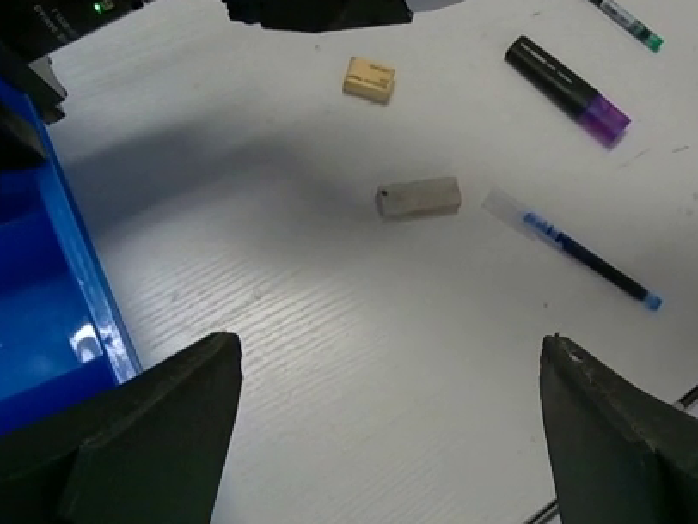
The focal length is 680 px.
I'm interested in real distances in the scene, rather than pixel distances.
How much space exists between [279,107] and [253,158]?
0.141 ft

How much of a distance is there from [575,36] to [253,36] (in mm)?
248

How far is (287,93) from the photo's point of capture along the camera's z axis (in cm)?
46.9

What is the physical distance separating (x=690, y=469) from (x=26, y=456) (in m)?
0.077

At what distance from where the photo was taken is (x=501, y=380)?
42.1 centimetres

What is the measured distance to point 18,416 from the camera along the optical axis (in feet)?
1.164

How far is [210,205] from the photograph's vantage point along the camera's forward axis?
0.435 m

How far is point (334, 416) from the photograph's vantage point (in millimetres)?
401

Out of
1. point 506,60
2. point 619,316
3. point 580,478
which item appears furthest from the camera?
point 506,60

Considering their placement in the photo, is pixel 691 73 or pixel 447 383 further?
pixel 691 73

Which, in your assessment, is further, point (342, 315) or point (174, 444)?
point (342, 315)

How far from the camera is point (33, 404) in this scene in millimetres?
351

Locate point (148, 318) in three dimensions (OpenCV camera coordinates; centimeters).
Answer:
(-11.7, 3.3, 40.7)

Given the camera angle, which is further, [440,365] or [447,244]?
[447,244]

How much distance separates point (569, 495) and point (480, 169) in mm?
373

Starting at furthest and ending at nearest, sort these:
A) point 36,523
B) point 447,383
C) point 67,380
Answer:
point 447,383, point 67,380, point 36,523

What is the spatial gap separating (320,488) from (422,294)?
0.440 feet

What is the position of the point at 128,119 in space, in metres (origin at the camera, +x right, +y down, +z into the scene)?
(-0.141, -0.091, 0.448)

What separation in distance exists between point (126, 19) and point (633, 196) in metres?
0.376

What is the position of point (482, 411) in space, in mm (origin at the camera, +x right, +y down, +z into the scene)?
(83, 93, 412)

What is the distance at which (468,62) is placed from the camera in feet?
1.634

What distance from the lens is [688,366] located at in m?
0.439

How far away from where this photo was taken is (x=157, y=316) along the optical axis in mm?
408
